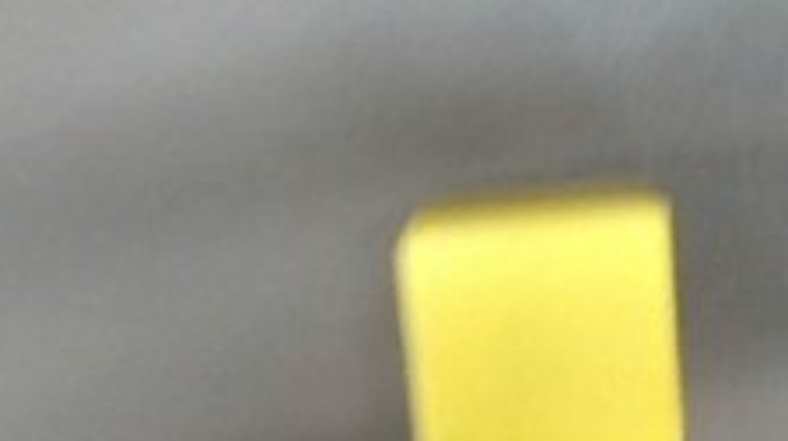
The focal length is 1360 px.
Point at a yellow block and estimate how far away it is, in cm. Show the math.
Pixel: (534, 295)
Endpoints: (406, 351), (675, 330)
Span in the image = √((675 - 406)² + (351 - 330)²) = 270 px
True span ≈ 5.0 cm
Distance = focal length · true span / span in the image = 1360 · 5.0 / 270 = 25.2 cm
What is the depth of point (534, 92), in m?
0.29
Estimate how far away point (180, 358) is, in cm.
30.6
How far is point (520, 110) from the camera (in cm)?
29.3
